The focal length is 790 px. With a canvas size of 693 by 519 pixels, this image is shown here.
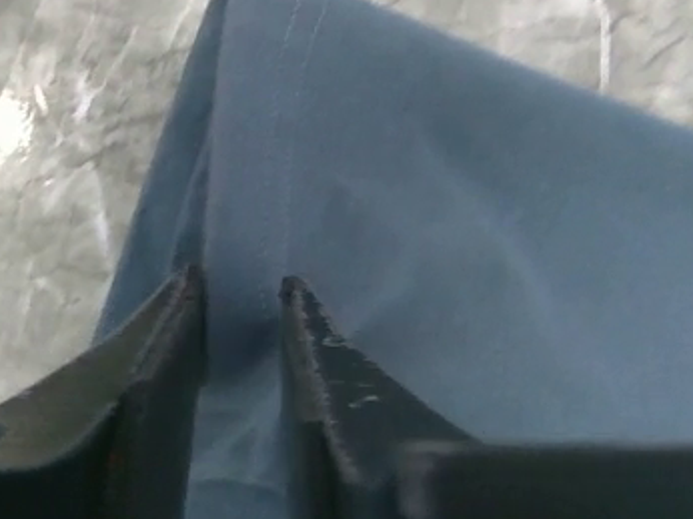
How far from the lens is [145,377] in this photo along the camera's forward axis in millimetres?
108

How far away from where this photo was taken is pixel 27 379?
9.0cm

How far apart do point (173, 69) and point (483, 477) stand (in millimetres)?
147

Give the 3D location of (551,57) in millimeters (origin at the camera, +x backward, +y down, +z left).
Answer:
(-199, -51, -51)

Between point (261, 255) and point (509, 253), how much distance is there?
0.062 metres

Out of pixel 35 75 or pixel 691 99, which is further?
pixel 691 99

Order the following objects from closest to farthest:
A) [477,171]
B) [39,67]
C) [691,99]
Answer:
[39,67] → [477,171] → [691,99]

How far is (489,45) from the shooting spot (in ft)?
0.636

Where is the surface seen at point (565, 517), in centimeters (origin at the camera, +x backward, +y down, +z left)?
(-3.6, 1.1, -0.9)

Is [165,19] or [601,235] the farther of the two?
[601,235]

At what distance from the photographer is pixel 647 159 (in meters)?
0.204

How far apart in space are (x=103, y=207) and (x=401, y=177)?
0.068 meters

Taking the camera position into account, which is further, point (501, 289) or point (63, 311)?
point (501, 289)

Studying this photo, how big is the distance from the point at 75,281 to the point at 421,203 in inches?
3.20

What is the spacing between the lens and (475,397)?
19.8 cm

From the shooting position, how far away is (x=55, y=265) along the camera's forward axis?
169mm

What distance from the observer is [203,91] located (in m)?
0.171

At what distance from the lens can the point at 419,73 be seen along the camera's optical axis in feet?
0.600

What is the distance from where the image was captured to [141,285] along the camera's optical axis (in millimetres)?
172

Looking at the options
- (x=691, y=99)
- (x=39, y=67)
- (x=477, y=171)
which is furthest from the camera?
(x=691, y=99)

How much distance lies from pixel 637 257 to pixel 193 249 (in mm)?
113

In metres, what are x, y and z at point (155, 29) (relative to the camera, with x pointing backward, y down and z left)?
(-0.168, -0.051, 0.043)

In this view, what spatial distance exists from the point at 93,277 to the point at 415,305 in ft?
0.246
